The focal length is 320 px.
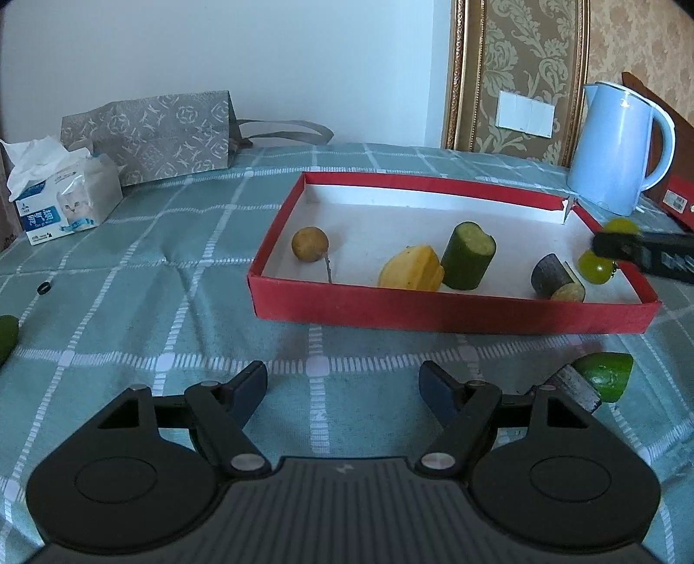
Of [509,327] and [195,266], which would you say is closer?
[509,327]

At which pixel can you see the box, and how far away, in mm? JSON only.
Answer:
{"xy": [434, 311], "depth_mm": 181}

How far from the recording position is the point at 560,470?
1.94 inches

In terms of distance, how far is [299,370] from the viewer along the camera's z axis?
0.171 m

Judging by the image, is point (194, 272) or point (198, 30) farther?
point (198, 30)

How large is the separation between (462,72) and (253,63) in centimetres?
44.7

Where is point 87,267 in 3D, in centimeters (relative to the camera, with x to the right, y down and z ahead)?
(-24.4, -2.1, 23.8)

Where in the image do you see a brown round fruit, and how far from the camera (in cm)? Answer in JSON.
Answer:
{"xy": [309, 244], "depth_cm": 23.5}

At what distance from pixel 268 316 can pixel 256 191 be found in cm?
22.3

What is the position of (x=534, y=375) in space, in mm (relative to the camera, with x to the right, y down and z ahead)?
(114, 52, 167)

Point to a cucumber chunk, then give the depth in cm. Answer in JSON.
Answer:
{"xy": [469, 255], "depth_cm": 20.7}

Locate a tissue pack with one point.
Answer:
(65, 204)

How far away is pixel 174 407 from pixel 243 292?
0.463ft

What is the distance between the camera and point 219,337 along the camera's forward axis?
0.184m

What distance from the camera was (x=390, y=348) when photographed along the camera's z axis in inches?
7.27

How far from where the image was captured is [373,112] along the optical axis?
0.670 m

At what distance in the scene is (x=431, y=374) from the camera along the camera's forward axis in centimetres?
12.3

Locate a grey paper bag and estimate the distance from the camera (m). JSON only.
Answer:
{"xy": [152, 135], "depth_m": 0.366}

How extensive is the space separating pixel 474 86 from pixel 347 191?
489 mm

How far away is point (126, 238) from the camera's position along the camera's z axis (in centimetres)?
28.0

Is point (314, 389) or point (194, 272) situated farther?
point (194, 272)

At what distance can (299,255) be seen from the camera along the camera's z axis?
23.8cm
